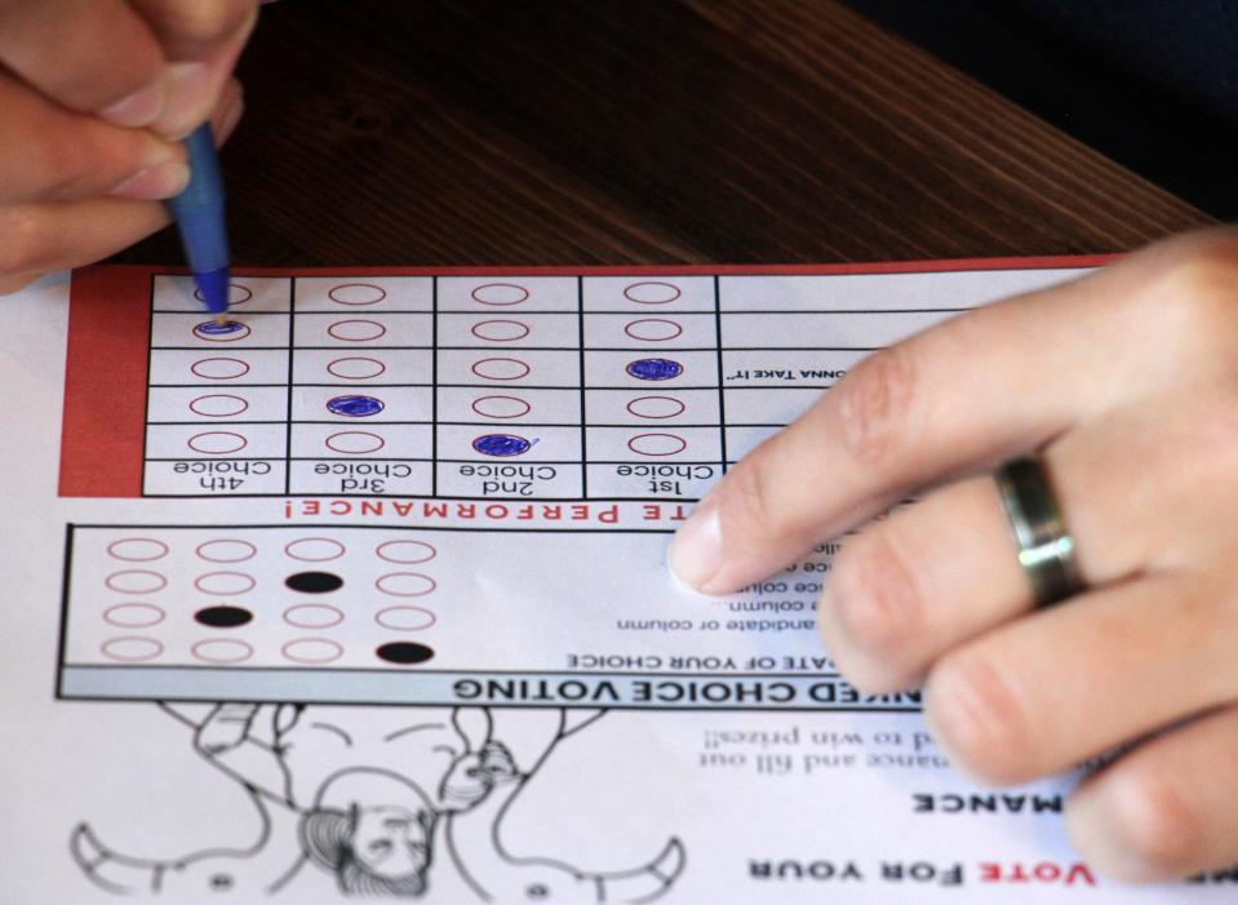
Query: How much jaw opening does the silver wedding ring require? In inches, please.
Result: Approx. 0.3 inches.
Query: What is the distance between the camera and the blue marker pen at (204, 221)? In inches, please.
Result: Approx. 13.6 inches.
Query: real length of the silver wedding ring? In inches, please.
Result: Approx. 0.8 inches.
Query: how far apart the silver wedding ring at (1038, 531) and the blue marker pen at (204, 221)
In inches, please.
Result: Approx. 5.6 inches.
